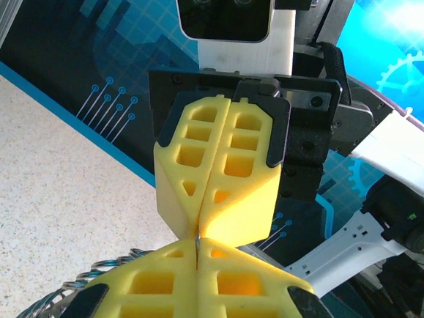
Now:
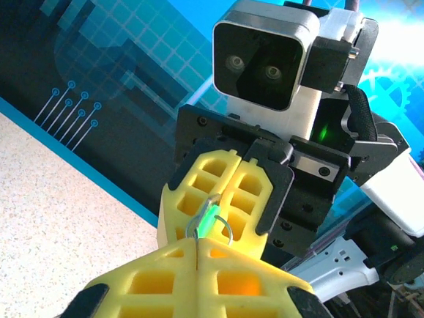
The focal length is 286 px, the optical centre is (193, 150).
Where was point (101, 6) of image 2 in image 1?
[136, 4]
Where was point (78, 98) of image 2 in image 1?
[116, 93]
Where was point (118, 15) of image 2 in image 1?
[152, 12]
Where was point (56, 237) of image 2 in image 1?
[105, 223]
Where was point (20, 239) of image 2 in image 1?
[76, 224]
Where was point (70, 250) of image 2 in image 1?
[118, 235]
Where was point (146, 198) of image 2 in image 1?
hidden
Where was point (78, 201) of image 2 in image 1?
[121, 190]
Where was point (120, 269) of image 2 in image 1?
on the gripper
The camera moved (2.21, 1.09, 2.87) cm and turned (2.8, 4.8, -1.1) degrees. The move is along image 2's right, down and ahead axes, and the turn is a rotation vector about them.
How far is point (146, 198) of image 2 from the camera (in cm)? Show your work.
Match in image 1: hidden, so can't triangulate
Depth ≈ 74.5 cm
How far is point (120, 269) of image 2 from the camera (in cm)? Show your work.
Match in image 1: it moves with the camera, so can't triangulate
Depth ≈ 7.0 cm
